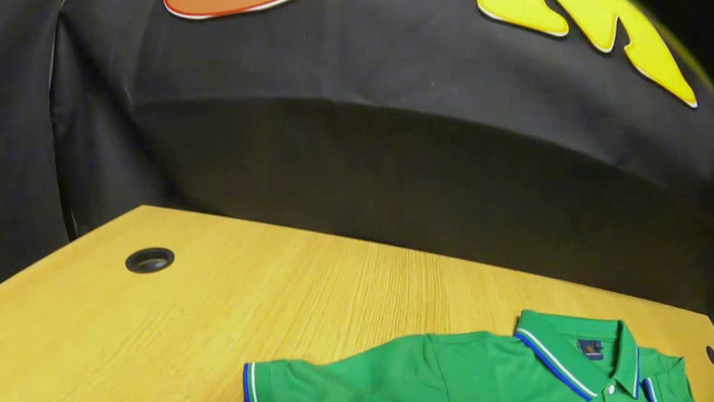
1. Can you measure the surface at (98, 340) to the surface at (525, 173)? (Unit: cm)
46.6 cm.
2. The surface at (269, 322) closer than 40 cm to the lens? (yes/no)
Yes.
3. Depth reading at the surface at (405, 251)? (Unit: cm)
37.5 cm.
